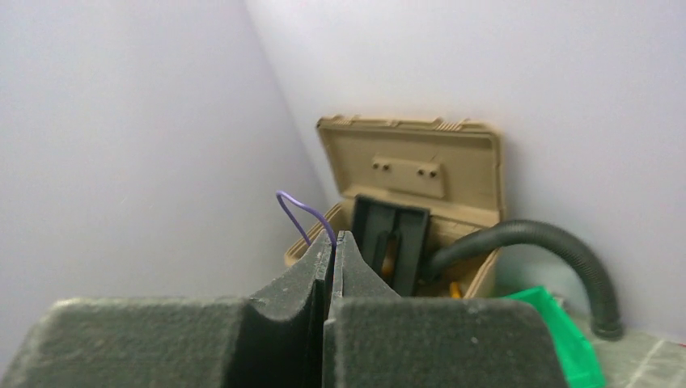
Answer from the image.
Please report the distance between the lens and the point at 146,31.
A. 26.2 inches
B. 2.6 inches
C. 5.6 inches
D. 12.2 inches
A

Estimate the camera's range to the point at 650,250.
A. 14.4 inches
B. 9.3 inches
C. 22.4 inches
C

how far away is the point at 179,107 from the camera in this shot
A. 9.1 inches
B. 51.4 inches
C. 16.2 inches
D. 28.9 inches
D

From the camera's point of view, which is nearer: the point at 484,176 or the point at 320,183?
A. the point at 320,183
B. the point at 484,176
B

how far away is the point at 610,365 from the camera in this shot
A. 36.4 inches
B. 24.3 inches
B

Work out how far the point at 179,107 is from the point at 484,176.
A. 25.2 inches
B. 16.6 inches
A

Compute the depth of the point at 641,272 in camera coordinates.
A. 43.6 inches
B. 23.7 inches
B

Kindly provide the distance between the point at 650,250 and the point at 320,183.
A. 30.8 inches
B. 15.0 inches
A

